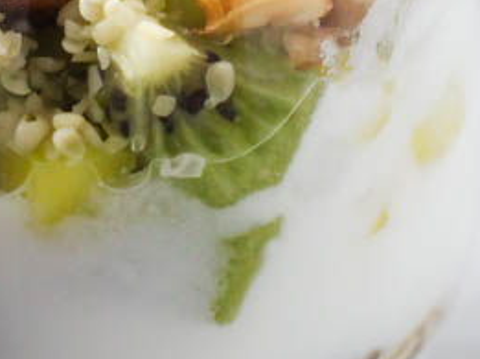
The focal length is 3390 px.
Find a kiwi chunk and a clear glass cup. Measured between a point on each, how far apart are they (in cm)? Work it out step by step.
Kiwi chunk: at (243, 126), depth ≈ 35.1 cm
Clear glass cup: at (206, 151), depth ≈ 34.9 cm
Offset across the image ≈ 0.5 cm
Depth offset = 35.1 - 34.9 = 0.2 cm
Distance = √(offset across the image² + depth offset²) = √(0.5² + 0.2²) = 0.5 cm
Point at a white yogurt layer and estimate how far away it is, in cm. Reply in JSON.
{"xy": [83, 286], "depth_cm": 35.5}
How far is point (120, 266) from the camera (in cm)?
35.4
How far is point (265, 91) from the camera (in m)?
0.351
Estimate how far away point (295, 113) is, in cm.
35.4
